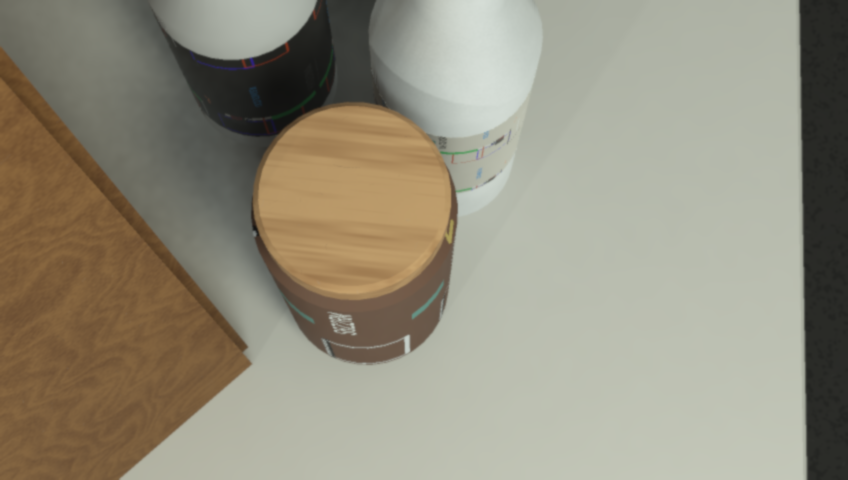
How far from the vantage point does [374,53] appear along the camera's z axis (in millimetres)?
440

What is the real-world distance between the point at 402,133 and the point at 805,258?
3.481 feet

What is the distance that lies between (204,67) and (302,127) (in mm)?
85

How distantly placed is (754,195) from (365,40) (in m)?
0.189

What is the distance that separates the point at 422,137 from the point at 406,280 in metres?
0.047

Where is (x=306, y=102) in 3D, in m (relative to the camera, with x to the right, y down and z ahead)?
(-0.050, -0.058, 0.546)

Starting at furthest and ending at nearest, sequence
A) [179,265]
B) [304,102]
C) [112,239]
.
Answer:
1. [304,102]
2. [179,265]
3. [112,239]

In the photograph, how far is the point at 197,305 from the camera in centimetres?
41.9

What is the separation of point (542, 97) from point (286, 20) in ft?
0.530

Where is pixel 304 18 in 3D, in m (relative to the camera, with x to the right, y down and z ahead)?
(-0.044, -0.081, 0.475)

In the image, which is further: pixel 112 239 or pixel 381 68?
pixel 381 68

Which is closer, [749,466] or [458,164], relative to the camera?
[458,164]

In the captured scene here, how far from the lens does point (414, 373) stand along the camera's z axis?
1.823 ft

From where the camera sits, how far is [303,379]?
55.5 cm

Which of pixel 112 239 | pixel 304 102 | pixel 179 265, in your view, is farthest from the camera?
pixel 304 102

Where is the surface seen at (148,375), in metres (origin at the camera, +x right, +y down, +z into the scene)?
(-0.095, 0.047, 0.444)

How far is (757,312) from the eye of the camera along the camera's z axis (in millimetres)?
563

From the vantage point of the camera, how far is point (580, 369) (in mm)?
556

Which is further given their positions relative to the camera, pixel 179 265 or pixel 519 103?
pixel 519 103

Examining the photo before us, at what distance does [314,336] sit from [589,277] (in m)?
0.129

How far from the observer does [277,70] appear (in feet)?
1.627

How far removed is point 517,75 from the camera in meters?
0.433

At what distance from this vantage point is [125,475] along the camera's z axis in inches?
21.45
